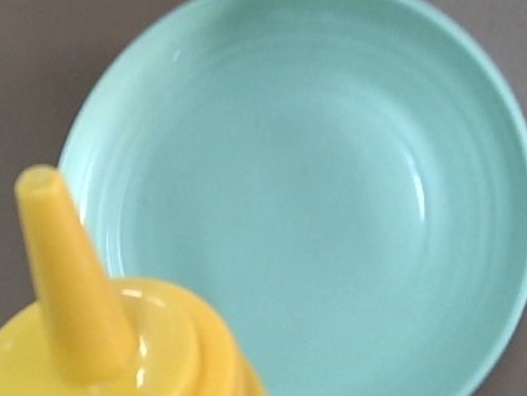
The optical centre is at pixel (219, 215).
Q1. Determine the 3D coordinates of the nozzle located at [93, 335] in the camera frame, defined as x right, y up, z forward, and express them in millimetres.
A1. (-17, -16, 92)

